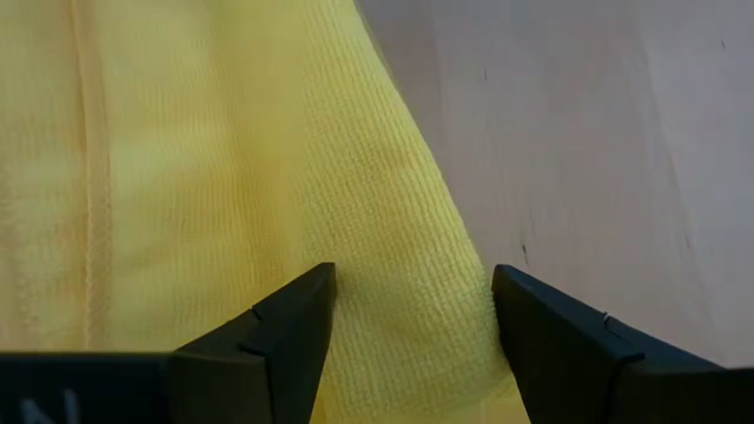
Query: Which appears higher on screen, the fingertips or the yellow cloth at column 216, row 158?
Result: The yellow cloth at column 216, row 158
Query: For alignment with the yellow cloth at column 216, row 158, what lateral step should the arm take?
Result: Left 7.0 centimeters
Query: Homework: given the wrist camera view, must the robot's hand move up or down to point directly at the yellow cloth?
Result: Up
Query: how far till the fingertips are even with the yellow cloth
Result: Roughly 3.9 centimeters
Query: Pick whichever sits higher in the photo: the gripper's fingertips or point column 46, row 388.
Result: The gripper's fingertips
